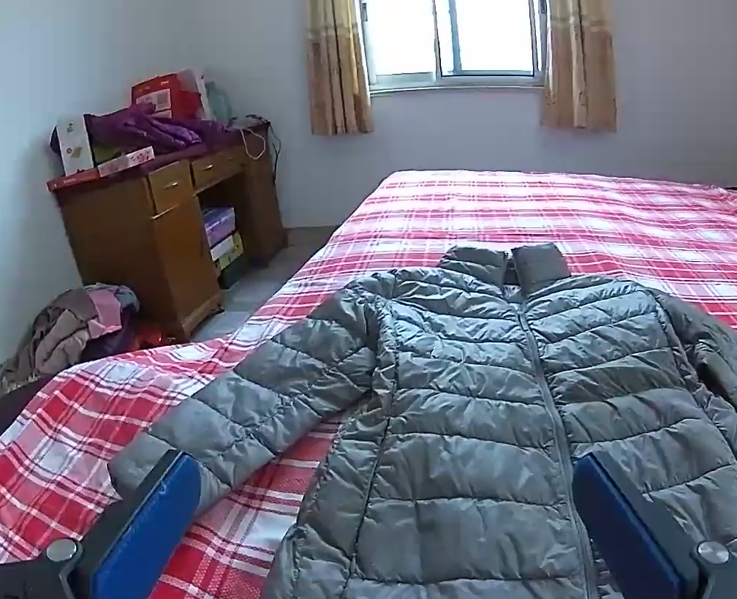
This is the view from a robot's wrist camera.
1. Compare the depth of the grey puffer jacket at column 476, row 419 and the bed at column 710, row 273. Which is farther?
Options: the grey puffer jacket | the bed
the bed
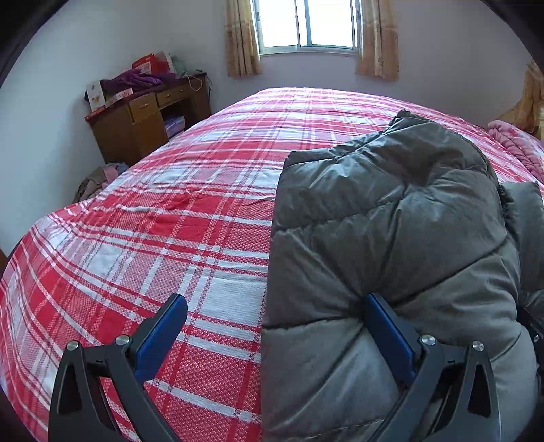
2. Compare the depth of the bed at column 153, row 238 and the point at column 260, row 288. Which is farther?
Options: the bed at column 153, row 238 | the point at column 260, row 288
the bed at column 153, row 238
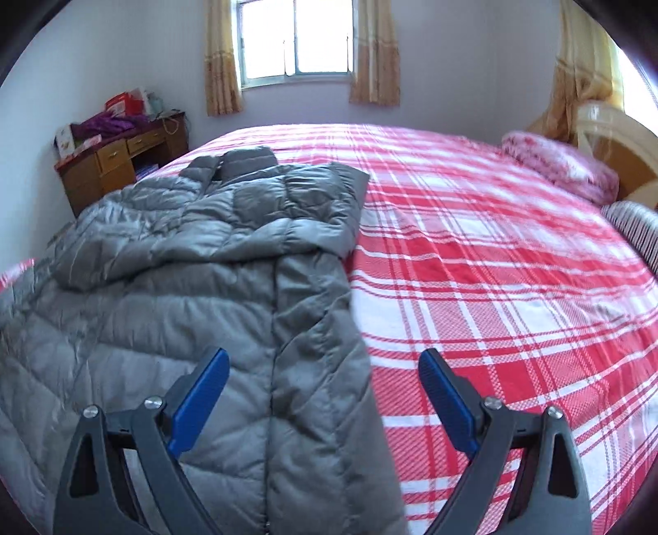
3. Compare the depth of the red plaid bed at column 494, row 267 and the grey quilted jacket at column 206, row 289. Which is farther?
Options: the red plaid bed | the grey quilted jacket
the red plaid bed
